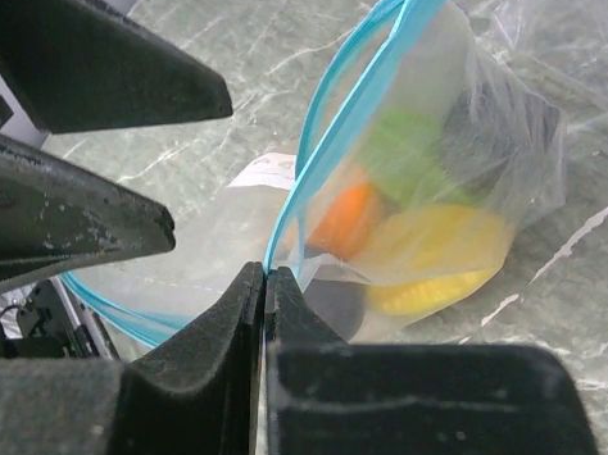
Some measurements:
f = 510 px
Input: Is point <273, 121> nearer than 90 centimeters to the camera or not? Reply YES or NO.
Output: YES.
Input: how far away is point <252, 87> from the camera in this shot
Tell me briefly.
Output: Its depth is about 46.0 centimeters.
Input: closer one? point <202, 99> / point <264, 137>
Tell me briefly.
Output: Closer: point <202, 99>
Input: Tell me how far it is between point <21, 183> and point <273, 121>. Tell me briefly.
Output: About 34.7 centimeters apart.
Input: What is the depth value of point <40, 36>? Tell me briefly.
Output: Somewhere near 15.0 centimeters.
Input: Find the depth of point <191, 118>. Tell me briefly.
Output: It's roughly 16.5 centimeters from the lens.
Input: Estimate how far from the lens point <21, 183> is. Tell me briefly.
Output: Somewhere near 10.8 centimeters.
